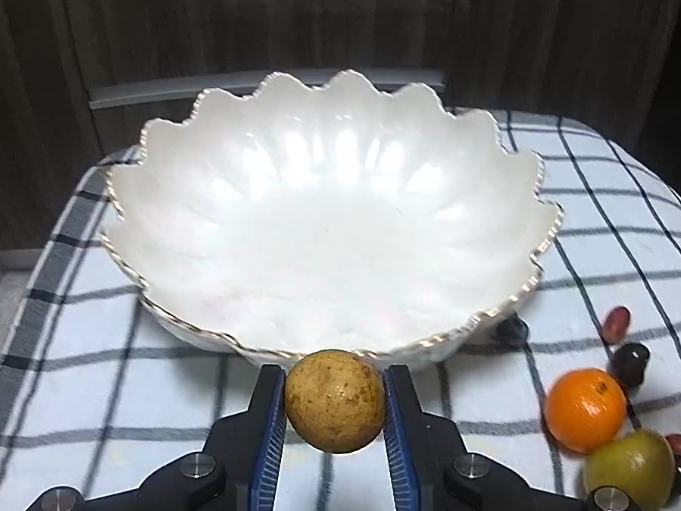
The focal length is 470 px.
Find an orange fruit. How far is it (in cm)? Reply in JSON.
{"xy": [585, 402], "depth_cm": 20.1}
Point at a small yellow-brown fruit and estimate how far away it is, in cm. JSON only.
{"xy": [332, 393], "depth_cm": 10.8}
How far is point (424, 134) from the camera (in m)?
0.365
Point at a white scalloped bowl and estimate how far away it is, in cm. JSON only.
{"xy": [290, 221], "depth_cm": 33.4}
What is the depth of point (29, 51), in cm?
58.4
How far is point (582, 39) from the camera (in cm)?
62.8
